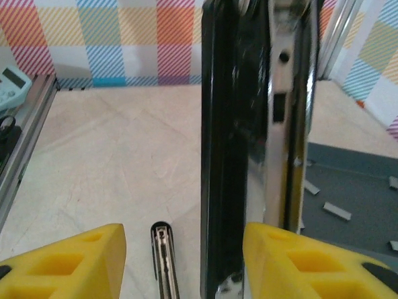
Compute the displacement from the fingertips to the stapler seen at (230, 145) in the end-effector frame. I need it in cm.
right 1.8 centimetres, up 2.4 centimetres and forward 2.5 centimetres

